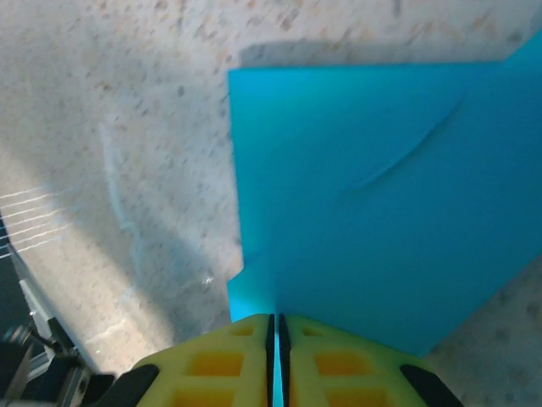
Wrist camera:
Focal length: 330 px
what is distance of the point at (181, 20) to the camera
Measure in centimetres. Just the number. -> 9.6
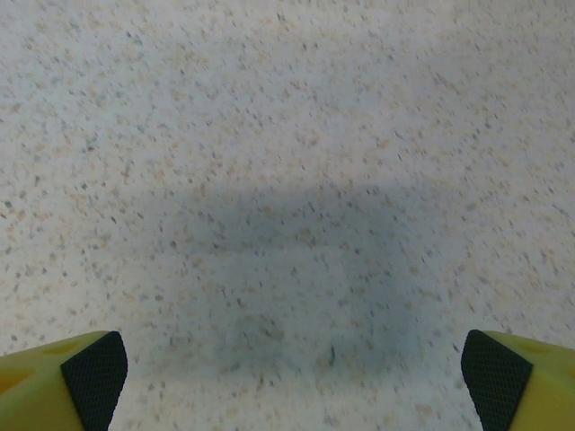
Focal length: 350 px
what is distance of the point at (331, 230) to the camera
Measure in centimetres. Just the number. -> 17.2
